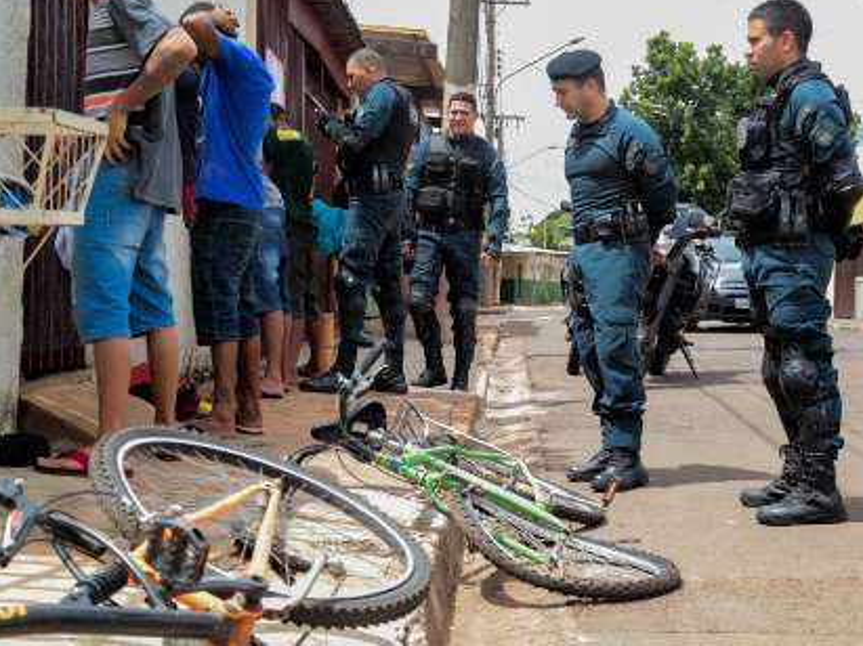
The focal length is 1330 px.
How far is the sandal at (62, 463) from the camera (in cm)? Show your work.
Edge pixels: (35, 461), (89, 461)
Physical size ≈ 18.9 cm
Apparent size = 89 - 35 = 54 px
Depth = focal length · physical size / apparent size = 1330 · 18.9 / 54 = 465.5 cm
